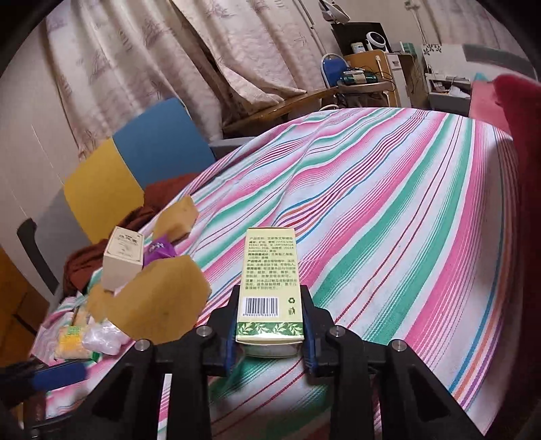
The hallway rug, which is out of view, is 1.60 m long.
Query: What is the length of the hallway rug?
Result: 1.60 m
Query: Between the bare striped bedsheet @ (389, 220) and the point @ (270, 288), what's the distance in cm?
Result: Approx. 10.9 cm
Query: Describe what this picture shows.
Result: A black gripper holds a small printed box over a striped sheet, with assorted items piled on the left and curtains and furniture in the background.
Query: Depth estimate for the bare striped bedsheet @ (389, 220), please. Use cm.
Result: Approx. 14.3 cm
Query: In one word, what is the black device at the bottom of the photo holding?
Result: Box
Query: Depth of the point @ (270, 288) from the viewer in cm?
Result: Approx. 10.0 cm
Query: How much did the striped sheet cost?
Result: Can't tell from the photo.
